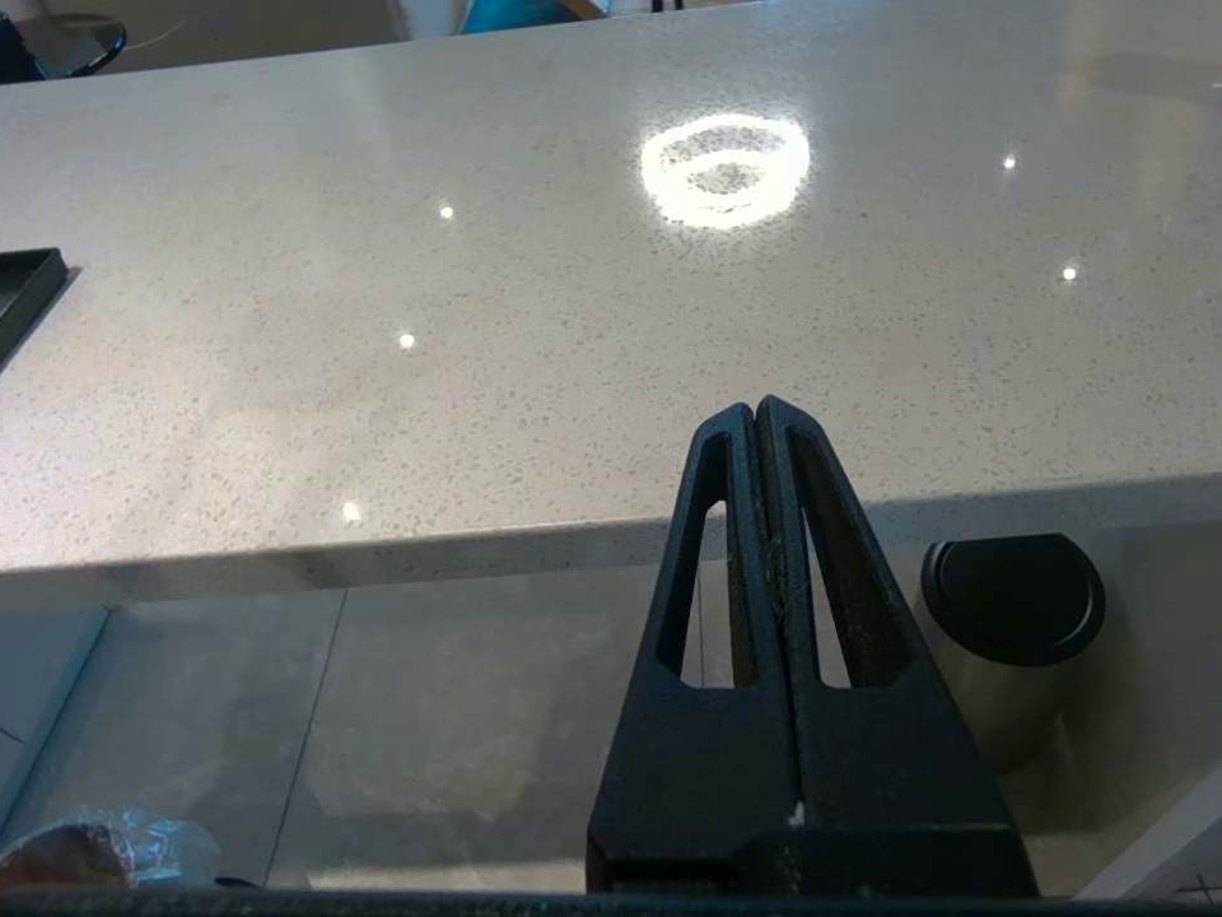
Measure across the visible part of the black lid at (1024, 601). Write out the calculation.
True size ≈ 19.3 cm
Edge pixels: (928, 609), (1103, 595)
Size in pixels = √((1103 − 928)² + (609 − 595)²) = 176 px
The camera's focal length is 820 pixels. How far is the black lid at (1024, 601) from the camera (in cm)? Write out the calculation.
Distance = focal length × true size / size in pixels = 820 × 19.3 / 176 = 89.9 cm
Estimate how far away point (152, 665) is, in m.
1.281
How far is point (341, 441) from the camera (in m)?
0.429
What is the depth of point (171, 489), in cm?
41.8
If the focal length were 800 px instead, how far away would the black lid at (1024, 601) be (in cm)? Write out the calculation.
Distance = focal length × true size / size in pixels = 800 × 19.3 / 176 = 87.7 cm
